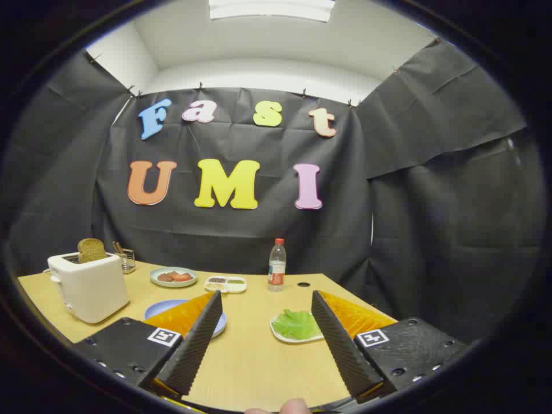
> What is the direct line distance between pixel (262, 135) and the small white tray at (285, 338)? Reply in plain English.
Somewhere around 116.7 cm.
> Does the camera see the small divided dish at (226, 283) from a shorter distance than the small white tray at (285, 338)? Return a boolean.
false
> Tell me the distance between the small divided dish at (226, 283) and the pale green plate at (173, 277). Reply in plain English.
~21.8 cm
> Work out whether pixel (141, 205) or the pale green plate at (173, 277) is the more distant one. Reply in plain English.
That would be pixel (141, 205).
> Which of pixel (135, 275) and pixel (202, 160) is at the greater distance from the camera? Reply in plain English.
It's pixel (202, 160).
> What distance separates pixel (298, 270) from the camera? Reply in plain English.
Estimated at 104.0 cm.
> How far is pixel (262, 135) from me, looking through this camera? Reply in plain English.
Its depth is about 109.9 cm.
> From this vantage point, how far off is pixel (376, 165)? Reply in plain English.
It's roughly 106.3 cm from the lens.
